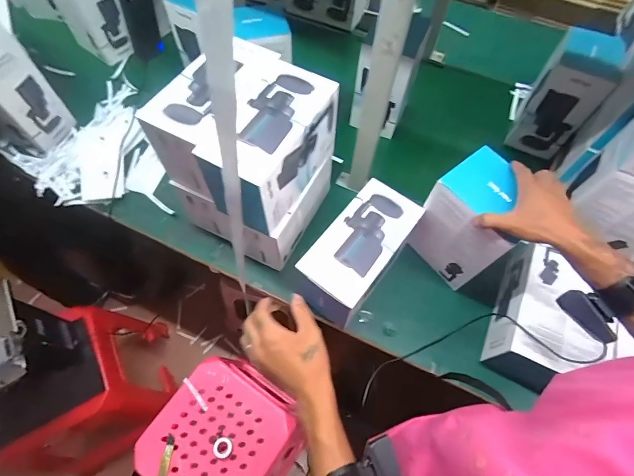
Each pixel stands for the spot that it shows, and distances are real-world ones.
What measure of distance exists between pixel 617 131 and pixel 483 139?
0.350 metres

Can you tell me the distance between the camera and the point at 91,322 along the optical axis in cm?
91.6

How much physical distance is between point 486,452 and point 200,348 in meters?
1.251

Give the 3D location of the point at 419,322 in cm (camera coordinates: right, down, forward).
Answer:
(19.8, 16.2, 68.6)

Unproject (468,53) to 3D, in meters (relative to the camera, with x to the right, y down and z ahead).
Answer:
(0.466, -0.568, 1.097)

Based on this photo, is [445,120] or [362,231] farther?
[445,120]

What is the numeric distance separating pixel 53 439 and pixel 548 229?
3.582ft

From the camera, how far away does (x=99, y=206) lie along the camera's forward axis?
0.788 m

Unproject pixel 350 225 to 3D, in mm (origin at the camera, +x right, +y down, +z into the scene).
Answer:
(58, -22, 612)

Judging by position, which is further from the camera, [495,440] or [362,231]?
[362,231]

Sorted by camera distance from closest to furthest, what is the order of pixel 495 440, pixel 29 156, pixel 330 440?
pixel 495 440 → pixel 330 440 → pixel 29 156

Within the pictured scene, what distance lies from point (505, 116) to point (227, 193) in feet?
2.550

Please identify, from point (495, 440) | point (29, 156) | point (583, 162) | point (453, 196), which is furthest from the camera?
point (29, 156)

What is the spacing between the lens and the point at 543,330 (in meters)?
0.563

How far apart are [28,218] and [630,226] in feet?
4.456

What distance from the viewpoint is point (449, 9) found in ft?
3.356

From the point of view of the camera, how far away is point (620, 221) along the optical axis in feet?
1.992

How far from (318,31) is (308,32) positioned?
0.032 m

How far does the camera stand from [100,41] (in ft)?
3.127

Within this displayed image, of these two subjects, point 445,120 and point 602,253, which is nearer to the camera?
point 602,253

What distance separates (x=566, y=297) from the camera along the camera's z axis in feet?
1.494

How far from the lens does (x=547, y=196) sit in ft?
1.624

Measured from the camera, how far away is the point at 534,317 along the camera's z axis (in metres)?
0.571
